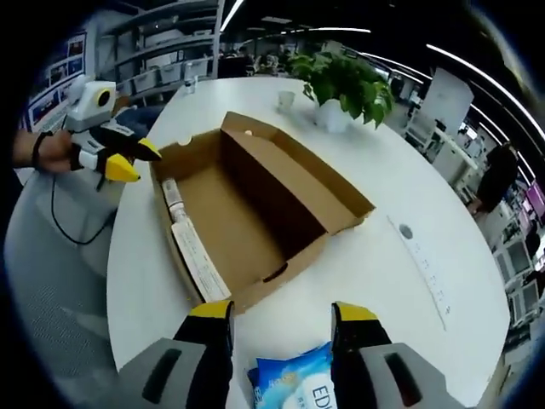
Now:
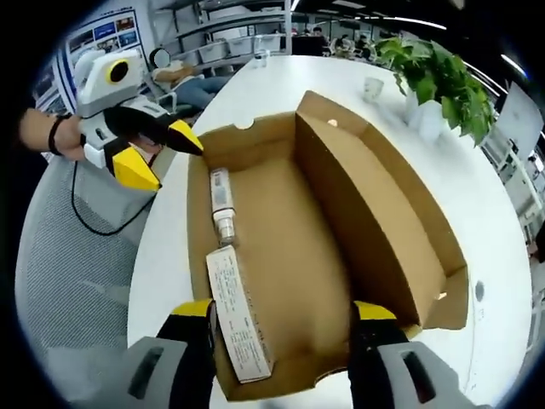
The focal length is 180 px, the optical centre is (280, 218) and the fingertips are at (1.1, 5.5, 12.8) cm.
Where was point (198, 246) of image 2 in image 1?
[165, 223]
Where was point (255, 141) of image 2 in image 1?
[193, 154]
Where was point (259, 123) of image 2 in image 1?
[195, 139]
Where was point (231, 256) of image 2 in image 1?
[189, 222]
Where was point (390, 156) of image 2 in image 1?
[295, 149]
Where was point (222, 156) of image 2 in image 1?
[170, 167]
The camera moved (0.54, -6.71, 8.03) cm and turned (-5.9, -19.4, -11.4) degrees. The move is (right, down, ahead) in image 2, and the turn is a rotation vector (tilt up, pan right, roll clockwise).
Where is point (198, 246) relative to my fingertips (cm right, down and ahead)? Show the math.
Same point in image 1: (165, 223)
Lens distortion: too large to triangulate
Estimated depth ≈ 14.9 cm
Right of the camera ≈ -7.4 cm
Down from the camera ≈ 2.6 cm
From the fingertips = (right, down, depth) - fingertips = (-7.4, 2.6, 14.9) - (1.1, 5.5, 12.8) = (-8.5, -2.9, 2.1) cm
Between the fingers? no
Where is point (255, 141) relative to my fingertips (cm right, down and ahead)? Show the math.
Same point in image 1: (193, 154)
Lens distortion: too large to triangulate
Estimated depth ≈ 25.0 cm
Right of the camera ≈ -3.8 cm
Down from the camera ≈ -11.4 cm
From the fingertips = (right, down, depth) - fingertips = (-3.8, -11.4, 25.0) - (1.1, 5.5, 12.8) = (-4.9, -16.9, 12.2) cm
Between the fingers? no
